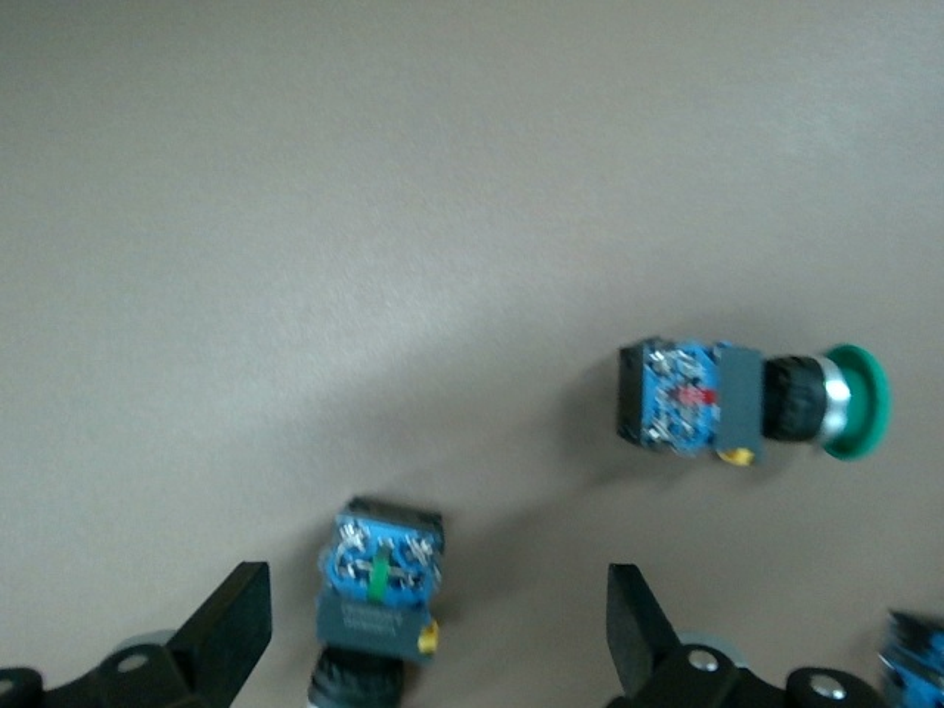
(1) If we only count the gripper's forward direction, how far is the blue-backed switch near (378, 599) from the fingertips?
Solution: 0.9 centimeters.
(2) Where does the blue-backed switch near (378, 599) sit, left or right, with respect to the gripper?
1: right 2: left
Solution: 2
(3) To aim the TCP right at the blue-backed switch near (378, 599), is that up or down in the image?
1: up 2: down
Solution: 2
